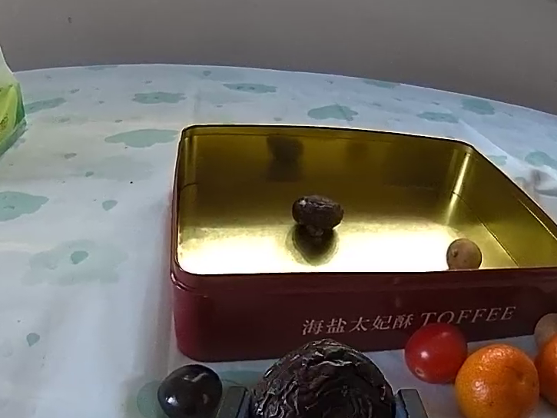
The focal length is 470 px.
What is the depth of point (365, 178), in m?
0.383
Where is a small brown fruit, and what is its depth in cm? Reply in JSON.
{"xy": [461, 254], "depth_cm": 29.4}
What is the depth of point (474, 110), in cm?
64.5
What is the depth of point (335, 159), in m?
0.367
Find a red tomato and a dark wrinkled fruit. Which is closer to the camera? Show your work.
Red tomato: pixel (435, 352), depth ≈ 21.9 cm
Dark wrinkled fruit: pixel (324, 403), depth ≈ 10.6 cm
Compare the depths: 10.6 < 21.9
Answer: dark wrinkled fruit
